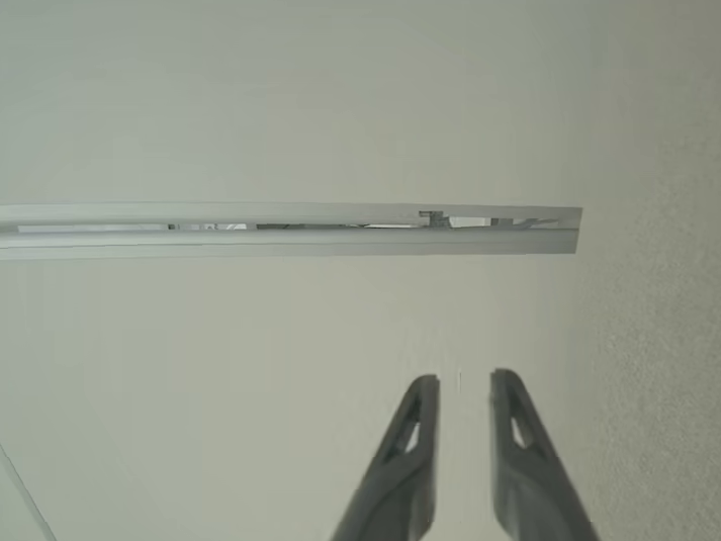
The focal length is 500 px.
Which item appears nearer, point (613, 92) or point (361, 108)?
point (613, 92)

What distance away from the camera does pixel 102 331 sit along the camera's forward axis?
842 mm

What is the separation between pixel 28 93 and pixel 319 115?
36.5 cm

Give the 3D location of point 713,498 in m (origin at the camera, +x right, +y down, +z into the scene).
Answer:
(0.155, 0.100, 0.186)

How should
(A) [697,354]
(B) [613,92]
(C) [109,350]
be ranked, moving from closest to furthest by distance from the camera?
(A) [697,354]
(B) [613,92]
(C) [109,350]

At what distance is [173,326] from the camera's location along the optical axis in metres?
0.824

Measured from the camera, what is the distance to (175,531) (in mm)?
949

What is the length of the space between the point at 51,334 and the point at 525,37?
80.5 centimetres

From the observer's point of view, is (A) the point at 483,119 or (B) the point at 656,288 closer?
(B) the point at 656,288

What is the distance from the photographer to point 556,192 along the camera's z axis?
2.230 feet

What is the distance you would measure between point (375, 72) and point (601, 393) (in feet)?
1.625

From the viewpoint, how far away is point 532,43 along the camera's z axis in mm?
629

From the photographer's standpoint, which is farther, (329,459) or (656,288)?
(329,459)

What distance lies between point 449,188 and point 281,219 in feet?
0.780

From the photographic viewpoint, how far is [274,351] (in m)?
0.815

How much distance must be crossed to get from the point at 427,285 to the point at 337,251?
13.9 cm

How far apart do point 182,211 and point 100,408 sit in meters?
0.374

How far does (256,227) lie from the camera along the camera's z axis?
2.519 ft

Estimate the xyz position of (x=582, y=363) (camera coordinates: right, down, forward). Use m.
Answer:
(0.182, 0.075, 0.384)

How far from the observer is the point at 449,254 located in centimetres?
73.0

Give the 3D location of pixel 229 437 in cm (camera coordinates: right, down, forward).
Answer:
(-22.2, 28.3, 87.4)

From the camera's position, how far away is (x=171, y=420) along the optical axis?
0.877 meters

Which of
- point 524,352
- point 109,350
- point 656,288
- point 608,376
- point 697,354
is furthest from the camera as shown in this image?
point 109,350
